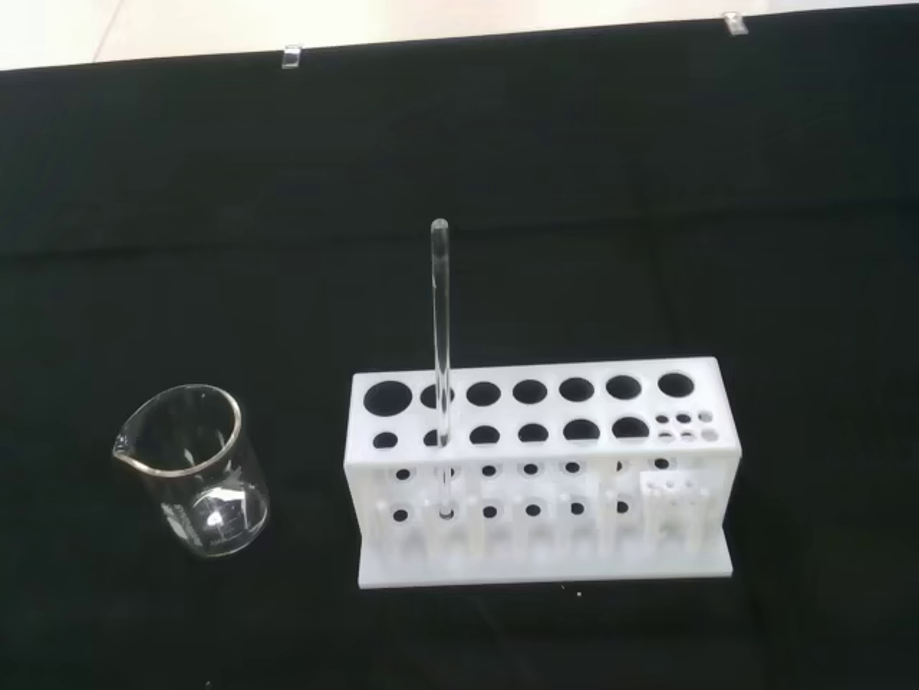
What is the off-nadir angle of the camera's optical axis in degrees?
43 degrees
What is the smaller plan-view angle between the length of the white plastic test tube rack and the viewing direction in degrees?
87 degrees
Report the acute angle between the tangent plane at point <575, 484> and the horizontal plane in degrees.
83 degrees
